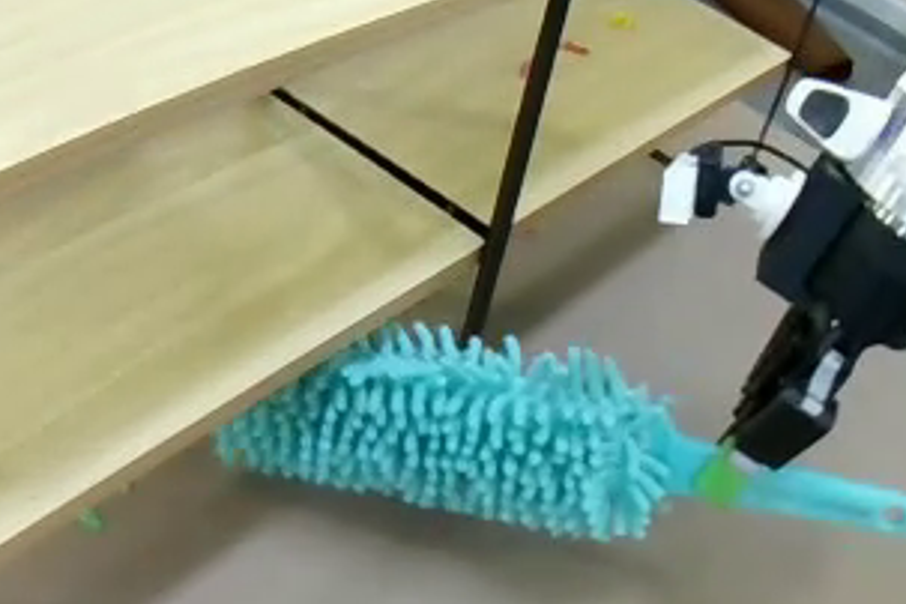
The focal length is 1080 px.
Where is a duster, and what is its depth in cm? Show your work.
Location: (467, 432)
Edge pixels: (557, 537), (594, 358)
Size in the image = √((594 - 557)² + (537 - 358)²) = 183 px
Actual size ≈ 10.1 cm
Depth = focal length × actual size / size in the image = 1080 × 10.1 / 183 = 59.6 cm
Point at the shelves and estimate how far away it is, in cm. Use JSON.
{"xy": [16, 43], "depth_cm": 37.7}
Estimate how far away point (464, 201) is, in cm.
63.3
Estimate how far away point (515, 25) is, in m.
0.783
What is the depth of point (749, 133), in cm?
103.2
